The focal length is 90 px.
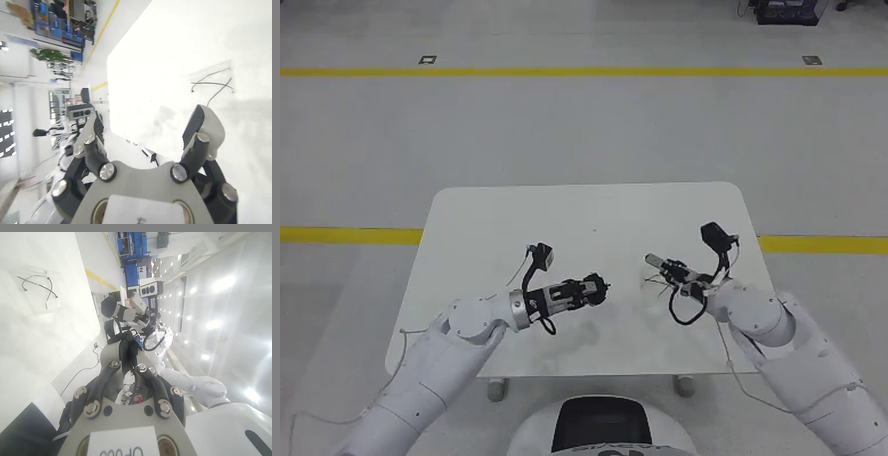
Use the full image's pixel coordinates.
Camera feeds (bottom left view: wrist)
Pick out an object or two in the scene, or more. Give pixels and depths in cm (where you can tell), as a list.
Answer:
- white table [32,338]: 22.2 cm
- clear plastic wrapper [40,293]

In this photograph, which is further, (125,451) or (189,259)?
(189,259)

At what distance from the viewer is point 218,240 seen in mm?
3354

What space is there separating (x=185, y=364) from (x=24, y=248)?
657.6 centimetres

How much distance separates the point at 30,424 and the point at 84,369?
109.6cm

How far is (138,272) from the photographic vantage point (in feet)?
16.152

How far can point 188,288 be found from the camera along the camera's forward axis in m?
5.092

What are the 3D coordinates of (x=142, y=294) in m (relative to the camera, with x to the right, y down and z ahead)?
(0.037, -0.154, 0.298)

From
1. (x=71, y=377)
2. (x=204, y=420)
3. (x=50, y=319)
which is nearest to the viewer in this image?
(x=50, y=319)

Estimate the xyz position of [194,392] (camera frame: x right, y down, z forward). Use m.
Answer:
(0.317, 0.249, 0.476)

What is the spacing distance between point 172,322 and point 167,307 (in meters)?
1.107

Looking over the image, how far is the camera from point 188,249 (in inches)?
162.59

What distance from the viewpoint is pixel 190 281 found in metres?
4.995

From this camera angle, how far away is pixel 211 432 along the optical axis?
10.83 inches

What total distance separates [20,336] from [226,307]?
5263 mm

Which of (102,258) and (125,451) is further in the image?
(102,258)

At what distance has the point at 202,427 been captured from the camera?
0.293 metres

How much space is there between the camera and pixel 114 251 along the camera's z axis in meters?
3.594
